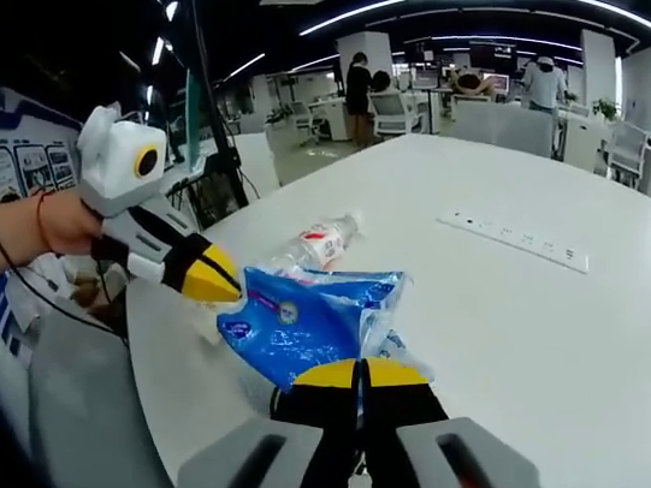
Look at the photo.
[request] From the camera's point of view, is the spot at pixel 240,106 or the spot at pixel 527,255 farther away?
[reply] spot at pixel 240,106
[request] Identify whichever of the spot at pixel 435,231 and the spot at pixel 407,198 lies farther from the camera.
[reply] spot at pixel 407,198
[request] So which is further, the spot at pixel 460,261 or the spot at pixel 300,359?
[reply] spot at pixel 460,261
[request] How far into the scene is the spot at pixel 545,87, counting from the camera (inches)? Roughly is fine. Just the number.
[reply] 51
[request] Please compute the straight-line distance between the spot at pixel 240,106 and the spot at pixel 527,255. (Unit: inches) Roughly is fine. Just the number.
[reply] 229
